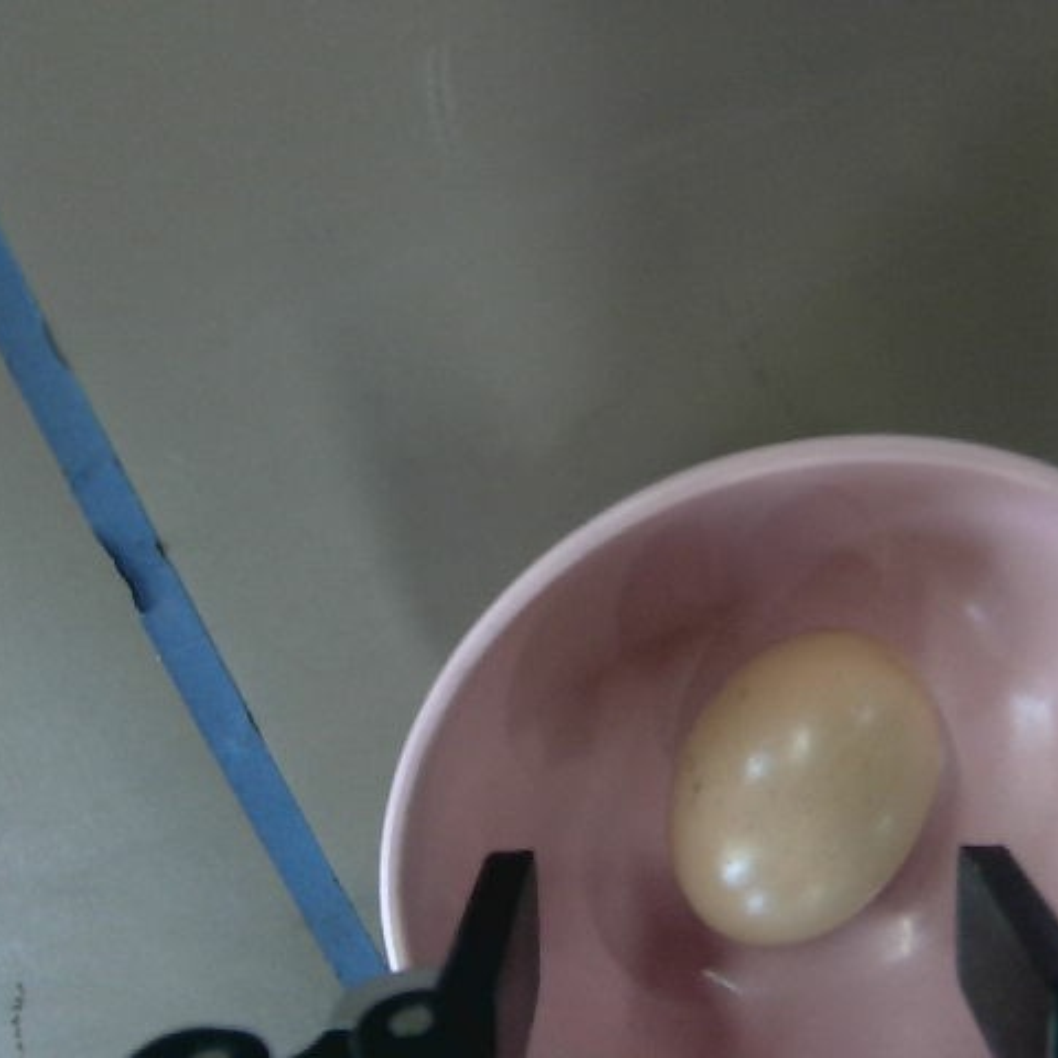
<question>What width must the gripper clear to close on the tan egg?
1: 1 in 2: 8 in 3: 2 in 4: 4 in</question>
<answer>3</answer>
